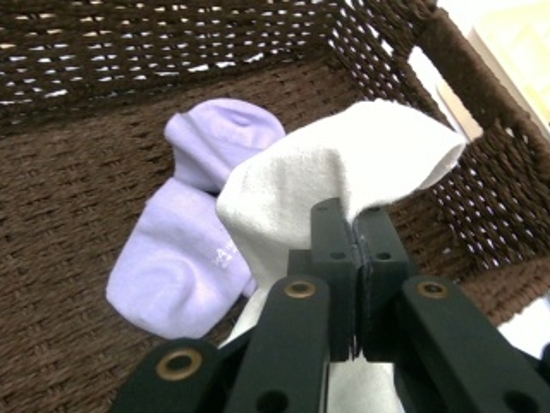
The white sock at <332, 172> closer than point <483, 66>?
yes
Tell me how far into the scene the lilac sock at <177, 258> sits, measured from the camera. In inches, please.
9.9 in
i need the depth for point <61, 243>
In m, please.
0.254 m
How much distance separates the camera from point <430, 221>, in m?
0.302 m
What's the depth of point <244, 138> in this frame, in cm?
29.9 cm
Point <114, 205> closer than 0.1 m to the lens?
no
